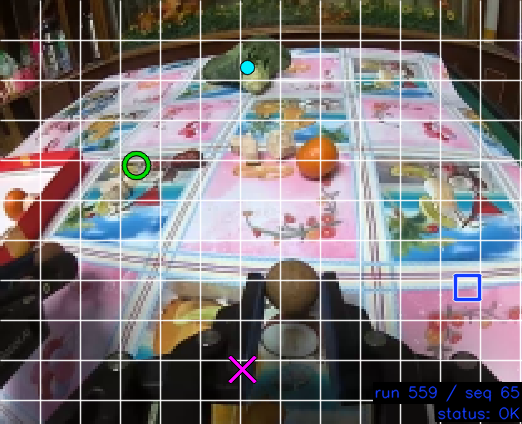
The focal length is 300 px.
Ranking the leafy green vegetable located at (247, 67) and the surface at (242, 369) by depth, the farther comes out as the leafy green vegetable located at (247, 67).
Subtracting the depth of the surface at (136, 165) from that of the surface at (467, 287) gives -15.5 centimetres.
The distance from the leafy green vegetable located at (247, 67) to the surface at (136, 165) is 22.1 centimetres.
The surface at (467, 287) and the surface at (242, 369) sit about 15.5 centimetres from each other.
